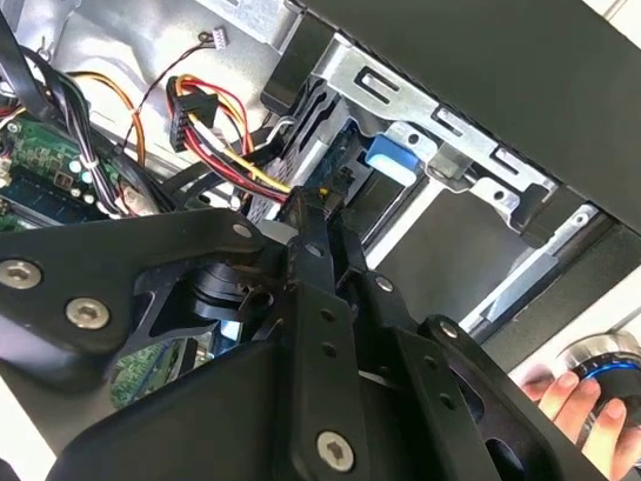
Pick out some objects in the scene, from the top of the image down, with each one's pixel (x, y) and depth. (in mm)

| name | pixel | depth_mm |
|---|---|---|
| black cable | [65, 93] | 216 |
| green circuit board | [55, 159] | 301 |
| black cable | [199, 169] | 275 |
| black cable | [139, 178] | 254 |
| green circuit board | [148, 369] | 399 |

